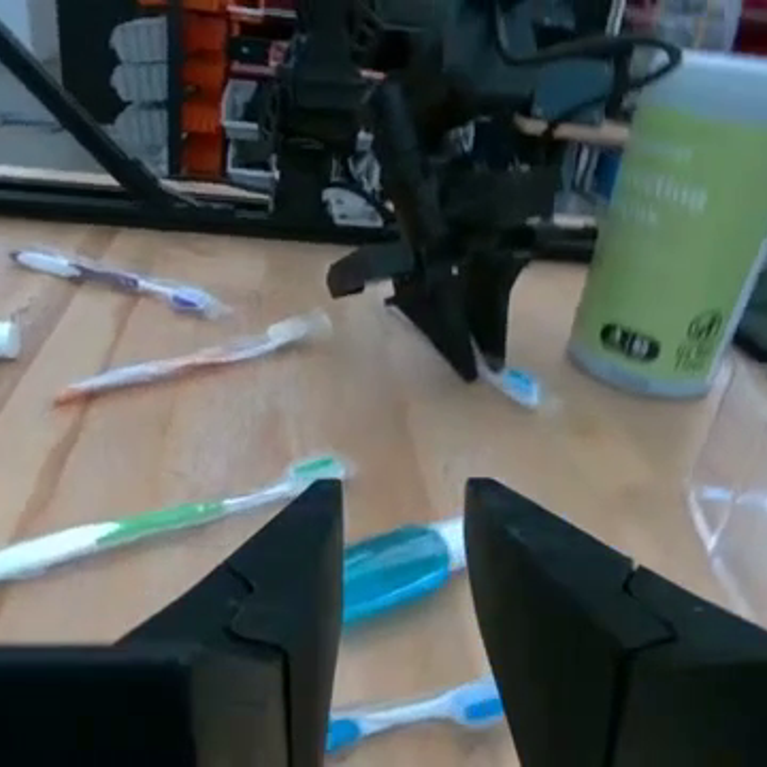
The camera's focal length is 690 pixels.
**Question:** Looking through the back of a transparency of this image, is the green wipes canister on the right or left of the green-headed toothbrush seen at x=26, y=557?
**Answer:** left

**Question:** Suppose the lens faces south horizontally: is the green wipes canister more to the east or west of the image centre?
**Answer:** west

**Question:** Viewing this image upside down (turned, not mirrored), which side of the blue-and-white toothbrush seen at x=467, y=706 is the green-headed toothbrush seen at x=26, y=557 on, right or left?
**Answer:** right

**Question:** Suppose a haze effect is added that grows stronger toward the bottom of the picture; which of the green wipes canister or the green-headed toothbrush seen at x=26, y=557 looks hazier?
**Answer:** the green-headed toothbrush

